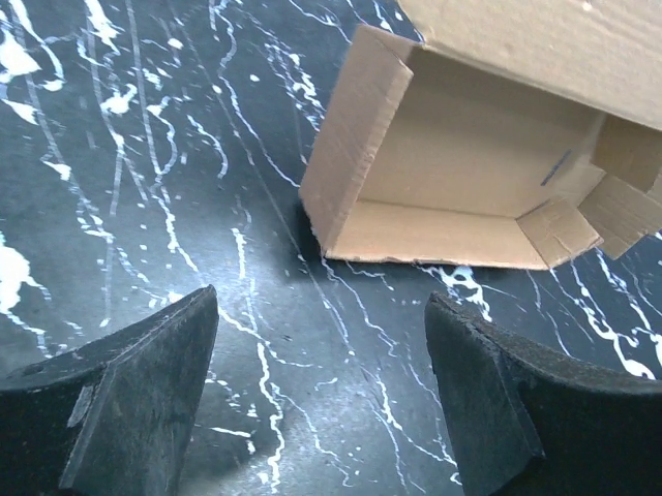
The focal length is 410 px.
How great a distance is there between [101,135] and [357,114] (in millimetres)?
131

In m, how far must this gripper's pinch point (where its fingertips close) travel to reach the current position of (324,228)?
0.05

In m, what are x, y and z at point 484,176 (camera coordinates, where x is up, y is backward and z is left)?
(0.048, -0.258, -0.103)

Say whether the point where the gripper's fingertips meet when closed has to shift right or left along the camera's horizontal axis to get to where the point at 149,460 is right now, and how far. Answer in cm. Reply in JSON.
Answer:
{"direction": "left", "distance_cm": 3.8}

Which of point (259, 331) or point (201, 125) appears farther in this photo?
point (201, 125)

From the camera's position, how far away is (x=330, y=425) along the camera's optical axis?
0.20 metres

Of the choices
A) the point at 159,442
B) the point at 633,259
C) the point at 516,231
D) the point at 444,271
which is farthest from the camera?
the point at 633,259

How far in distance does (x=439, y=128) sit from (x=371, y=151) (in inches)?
3.05

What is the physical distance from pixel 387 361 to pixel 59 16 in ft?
0.85

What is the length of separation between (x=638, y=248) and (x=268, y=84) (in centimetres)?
35.8

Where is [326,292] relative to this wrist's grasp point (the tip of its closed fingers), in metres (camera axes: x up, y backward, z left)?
(-0.005, -0.078, -0.003)

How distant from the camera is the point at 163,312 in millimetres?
118

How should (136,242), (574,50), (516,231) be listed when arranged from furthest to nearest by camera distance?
(516,231), (136,242), (574,50)

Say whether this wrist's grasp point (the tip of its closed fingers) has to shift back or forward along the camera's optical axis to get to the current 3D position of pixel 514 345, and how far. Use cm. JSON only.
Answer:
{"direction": "back", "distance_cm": 5.7}

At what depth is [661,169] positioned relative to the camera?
23.2 centimetres

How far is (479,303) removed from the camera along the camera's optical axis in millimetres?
270

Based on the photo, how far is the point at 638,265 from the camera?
360mm

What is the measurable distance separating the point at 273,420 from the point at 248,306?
0.185ft

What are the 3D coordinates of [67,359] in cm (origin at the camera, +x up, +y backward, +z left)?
(-2.3, -8.3, 5.3)

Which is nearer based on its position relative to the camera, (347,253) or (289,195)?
(347,253)

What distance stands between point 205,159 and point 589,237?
253 millimetres

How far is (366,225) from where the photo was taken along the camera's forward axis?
0.23 meters

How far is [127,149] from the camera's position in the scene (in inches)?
8.12

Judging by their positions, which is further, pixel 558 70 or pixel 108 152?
pixel 108 152

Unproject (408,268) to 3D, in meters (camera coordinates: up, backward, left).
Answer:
(-0.011, -0.255, -0.053)

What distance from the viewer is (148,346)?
0.09 meters

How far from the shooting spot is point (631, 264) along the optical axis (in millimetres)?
355
